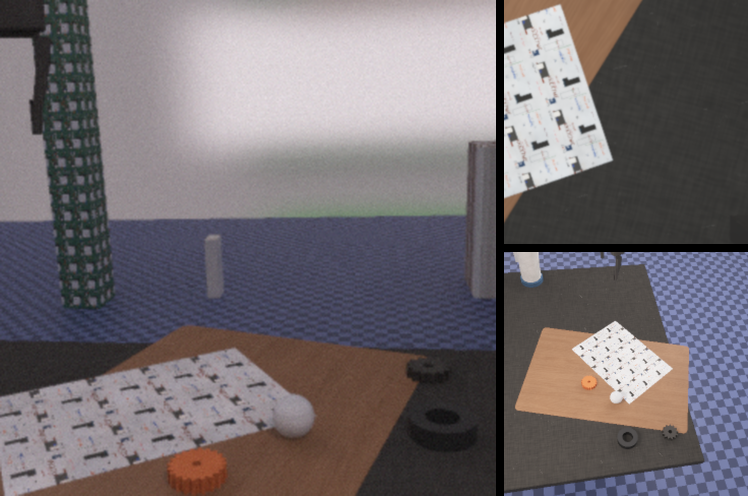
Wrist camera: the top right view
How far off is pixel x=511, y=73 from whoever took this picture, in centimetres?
Approximately 38.4 cm.
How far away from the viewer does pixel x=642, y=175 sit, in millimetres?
Depth: 434 mm.
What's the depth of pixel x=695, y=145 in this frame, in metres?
Maybe 0.441 m.
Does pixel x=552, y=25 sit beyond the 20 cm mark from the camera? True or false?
true
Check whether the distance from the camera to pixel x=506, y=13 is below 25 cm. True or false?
false
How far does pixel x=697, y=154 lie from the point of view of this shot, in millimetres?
I'd say 443 mm.
